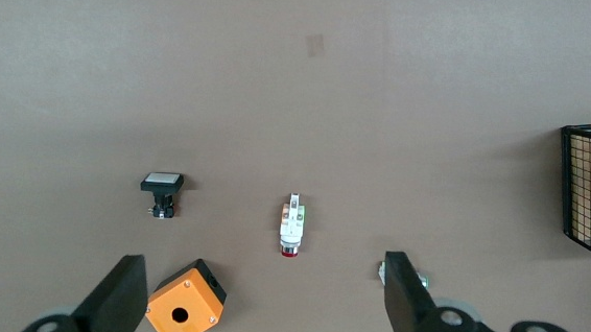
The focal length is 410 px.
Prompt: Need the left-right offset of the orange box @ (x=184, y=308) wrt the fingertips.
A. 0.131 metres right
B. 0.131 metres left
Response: B.

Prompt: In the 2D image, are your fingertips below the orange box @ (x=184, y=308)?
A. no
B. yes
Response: A.

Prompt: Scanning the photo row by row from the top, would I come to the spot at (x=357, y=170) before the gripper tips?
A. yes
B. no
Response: A.

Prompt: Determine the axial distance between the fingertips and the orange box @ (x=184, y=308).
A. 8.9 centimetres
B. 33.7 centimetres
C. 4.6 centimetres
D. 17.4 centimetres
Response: B.

